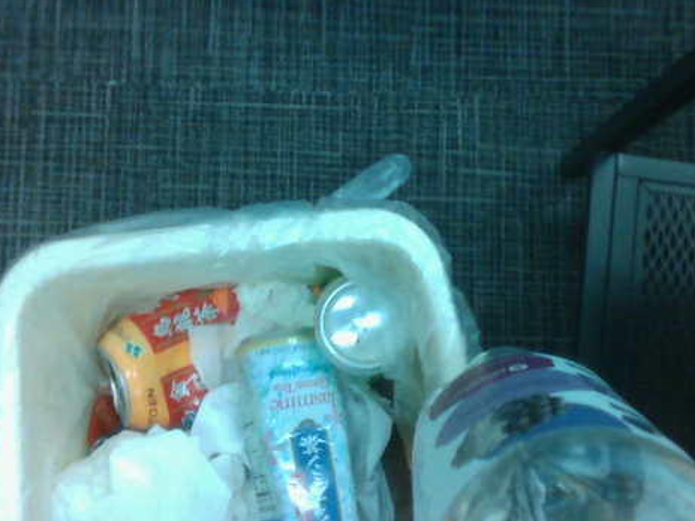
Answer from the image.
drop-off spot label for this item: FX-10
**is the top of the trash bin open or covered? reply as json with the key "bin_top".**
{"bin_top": "open"}

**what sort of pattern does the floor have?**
it has a woven-looking crosshatch of light and dark lines.

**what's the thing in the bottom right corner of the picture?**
a clear bottle with a label

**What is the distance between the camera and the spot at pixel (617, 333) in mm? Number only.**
718

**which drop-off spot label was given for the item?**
the drop-off spot label is FX-10.

